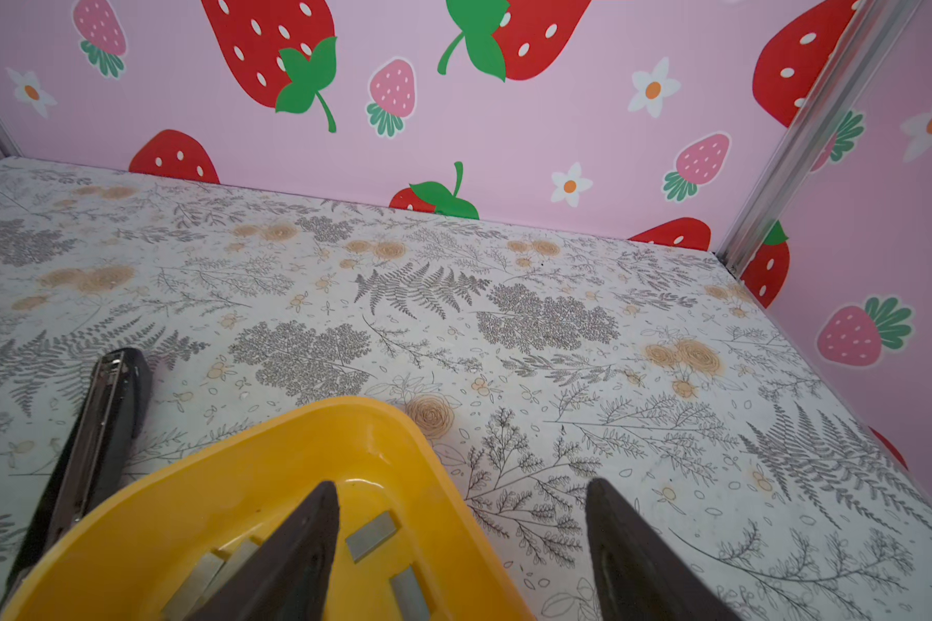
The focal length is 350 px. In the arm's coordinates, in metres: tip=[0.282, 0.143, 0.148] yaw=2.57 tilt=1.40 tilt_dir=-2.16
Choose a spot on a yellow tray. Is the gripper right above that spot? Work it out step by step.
Yellow tray: at (114, 570)
Spot straight below the gripper: below the image
Error right in the image ≈ -0.147 m
Error up in the image ≈ 0.014 m
Image right, in the arm's axes = (cos(yaw), sin(yaw)) = (cos(2.57), sin(2.57)) = (-0.841, 0.541)
Image up, in the arm's axes = (-sin(yaw), cos(yaw)) = (-0.541, -0.841)
Move = error right · image right + error up · image up = -0.147 · (-0.841, 0.541) + 0.014 · (-0.541, -0.841) = (0.116, -0.091) m
Goal = tip + move = (0.282, 0.143) + (0.116, -0.091) = (0.398, 0.052) m
Distance to move = √(0.116² + (-0.091)²) = 0.147 m
Lined up (within 0.02 m)? 0.147 ≥ 0.02, so no
